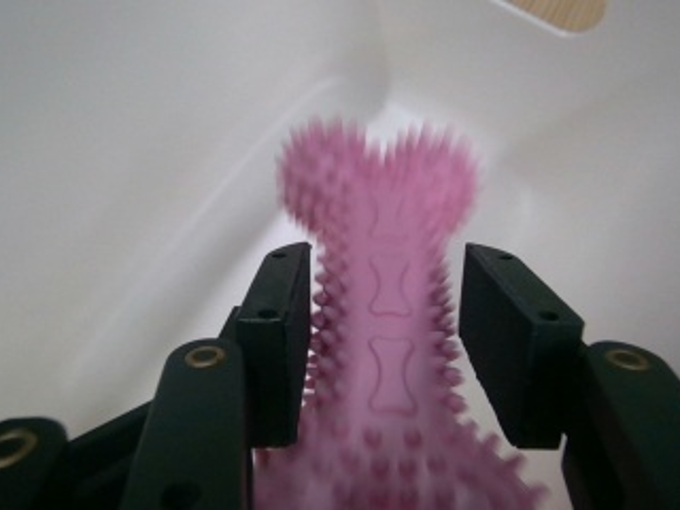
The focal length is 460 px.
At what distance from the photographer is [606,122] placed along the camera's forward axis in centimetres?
18.9

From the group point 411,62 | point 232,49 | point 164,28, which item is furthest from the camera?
point 411,62

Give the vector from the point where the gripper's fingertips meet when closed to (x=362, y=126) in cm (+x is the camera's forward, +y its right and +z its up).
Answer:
(14.8, 0.2, 8.0)

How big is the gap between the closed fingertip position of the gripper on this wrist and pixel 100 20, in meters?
0.129

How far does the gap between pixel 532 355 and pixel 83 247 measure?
0.192m

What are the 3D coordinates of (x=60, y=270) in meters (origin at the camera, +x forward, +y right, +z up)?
(0.195, -0.119, -0.007)

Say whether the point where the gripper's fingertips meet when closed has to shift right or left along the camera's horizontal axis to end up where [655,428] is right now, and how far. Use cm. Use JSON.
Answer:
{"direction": "right", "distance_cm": 2.7}

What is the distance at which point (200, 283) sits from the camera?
0.234 metres

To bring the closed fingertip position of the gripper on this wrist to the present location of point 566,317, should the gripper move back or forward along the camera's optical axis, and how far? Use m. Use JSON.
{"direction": "back", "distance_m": 0.042}

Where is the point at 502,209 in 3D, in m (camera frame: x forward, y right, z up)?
(0.246, 0.087, 0.024)

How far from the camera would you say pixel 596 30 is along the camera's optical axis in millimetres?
169

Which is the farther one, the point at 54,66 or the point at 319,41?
the point at 319,41

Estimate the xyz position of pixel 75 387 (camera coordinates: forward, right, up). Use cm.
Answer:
(21.2, -12.2, -6.1)

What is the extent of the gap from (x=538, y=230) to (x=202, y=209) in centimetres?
17.4

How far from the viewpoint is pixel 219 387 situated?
61mm

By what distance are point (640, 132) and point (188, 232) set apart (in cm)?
20.7

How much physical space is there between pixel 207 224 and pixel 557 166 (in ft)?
0.584

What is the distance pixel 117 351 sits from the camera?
222mm

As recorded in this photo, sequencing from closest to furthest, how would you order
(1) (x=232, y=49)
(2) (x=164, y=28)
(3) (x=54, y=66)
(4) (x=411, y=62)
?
(3) (x=54, y=66)
(2) (x=164, y=28)
(1) (x=232, y=49)
(4) (x=411, y=62)

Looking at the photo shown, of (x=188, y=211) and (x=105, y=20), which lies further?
(x=188, y=211)

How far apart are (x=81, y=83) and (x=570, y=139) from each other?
0.660 ft

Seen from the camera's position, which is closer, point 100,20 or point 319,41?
point 100,20

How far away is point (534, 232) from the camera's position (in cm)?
23.6

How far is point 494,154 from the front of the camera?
250mm

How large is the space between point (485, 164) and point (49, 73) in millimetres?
202

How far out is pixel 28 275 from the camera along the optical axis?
0.597 ft

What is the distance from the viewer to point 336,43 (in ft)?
0.800
